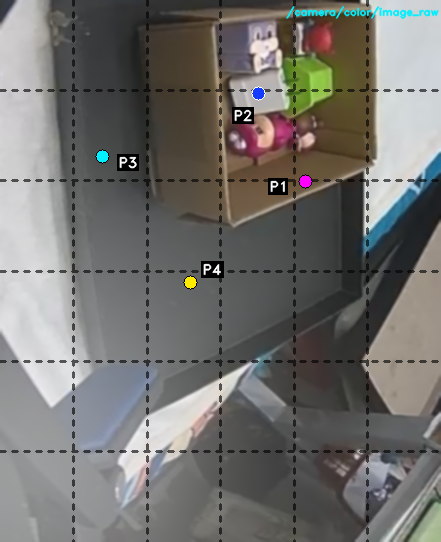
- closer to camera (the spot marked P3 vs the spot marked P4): the spot marked P3
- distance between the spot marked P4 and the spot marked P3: 164 millimetres
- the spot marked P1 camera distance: 516 millimetres
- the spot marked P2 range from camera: 515 millimetres
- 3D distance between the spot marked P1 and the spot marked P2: 91 millimetres
